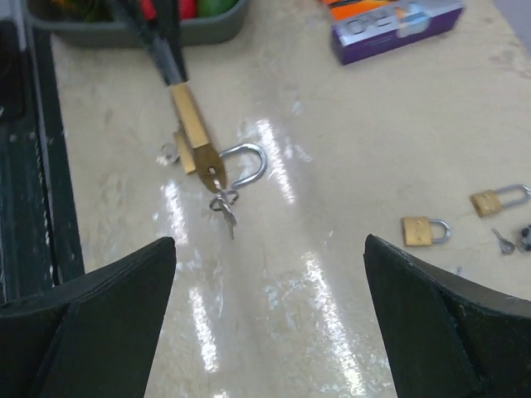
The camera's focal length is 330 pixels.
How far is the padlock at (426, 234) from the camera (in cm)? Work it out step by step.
True size ≈ 3.6 cm
Endpoints: (426, 217), (426, 245)
Size in pixels = 245 - 217 = 28 px
Depth = focal length · true size / size in pixels = 330 · 3.6 / 28 = 42.4 cm
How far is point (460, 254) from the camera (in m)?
0.404
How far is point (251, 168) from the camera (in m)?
0.455
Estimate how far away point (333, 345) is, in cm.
38.4
